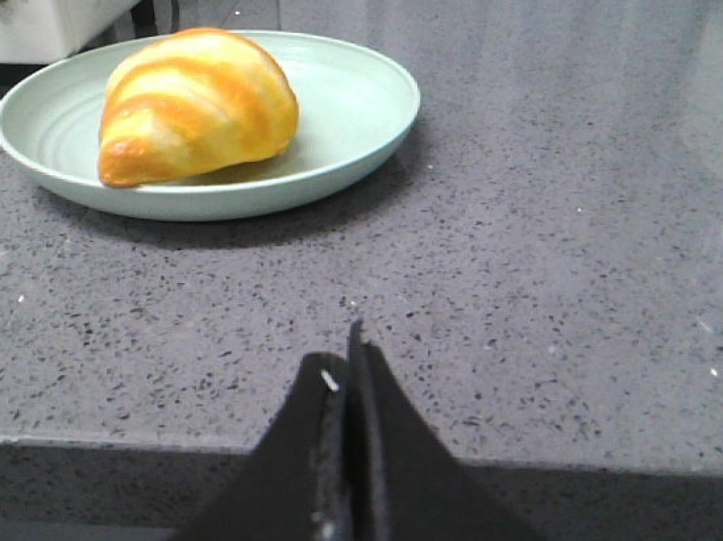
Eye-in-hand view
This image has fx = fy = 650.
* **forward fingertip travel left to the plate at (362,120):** 23 cm
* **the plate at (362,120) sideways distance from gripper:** right: 1 cm
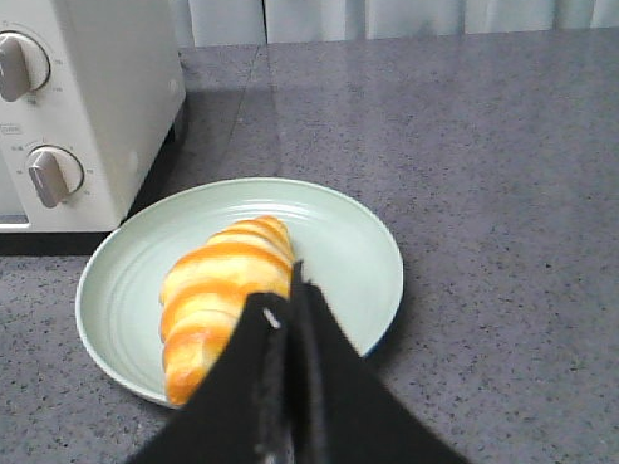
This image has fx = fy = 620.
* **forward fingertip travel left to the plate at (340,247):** 27 cm
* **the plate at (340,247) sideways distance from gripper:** right: 4 cm
